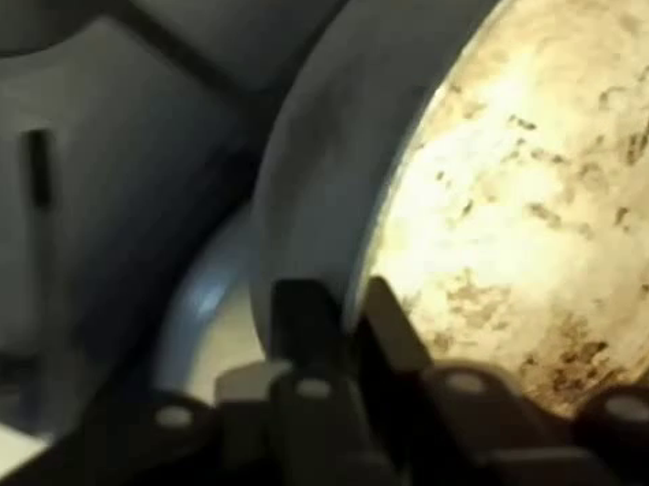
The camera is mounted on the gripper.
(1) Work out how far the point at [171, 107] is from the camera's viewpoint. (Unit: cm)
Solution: Somewhere near 30.3 cm.
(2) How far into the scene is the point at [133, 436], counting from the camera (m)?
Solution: Estimated at 0.114 m.
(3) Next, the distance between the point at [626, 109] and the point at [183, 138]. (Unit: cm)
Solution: About 13.1 cm apart.
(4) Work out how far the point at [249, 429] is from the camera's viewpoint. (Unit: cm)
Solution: The camera is 12.7 cm from the point at [249, 429].
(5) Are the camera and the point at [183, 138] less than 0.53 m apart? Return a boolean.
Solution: True
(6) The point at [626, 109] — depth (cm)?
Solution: Maybe 23.9 cm.
